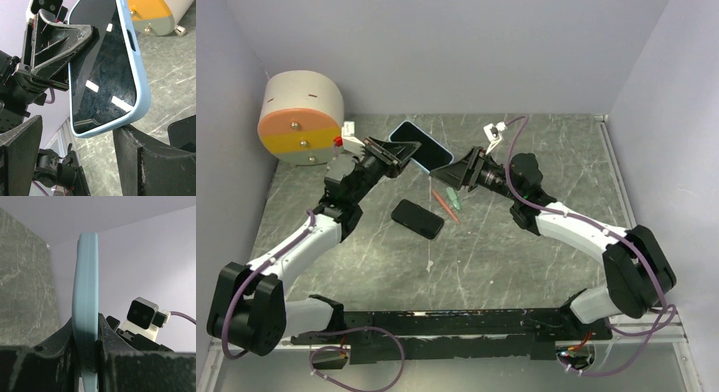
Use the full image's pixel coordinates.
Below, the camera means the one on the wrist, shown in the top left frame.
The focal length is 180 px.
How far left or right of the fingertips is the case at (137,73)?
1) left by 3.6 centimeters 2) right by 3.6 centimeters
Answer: 2)
